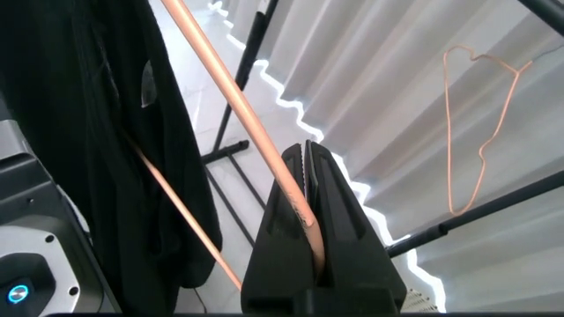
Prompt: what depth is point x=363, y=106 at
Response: 1.31 meters

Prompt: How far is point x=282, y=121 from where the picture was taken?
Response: 1.65 meters

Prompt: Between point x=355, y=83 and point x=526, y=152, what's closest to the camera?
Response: point x=526, y=152

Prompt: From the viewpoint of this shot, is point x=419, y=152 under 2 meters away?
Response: yes

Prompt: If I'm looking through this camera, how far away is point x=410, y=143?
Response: 1.19 meters

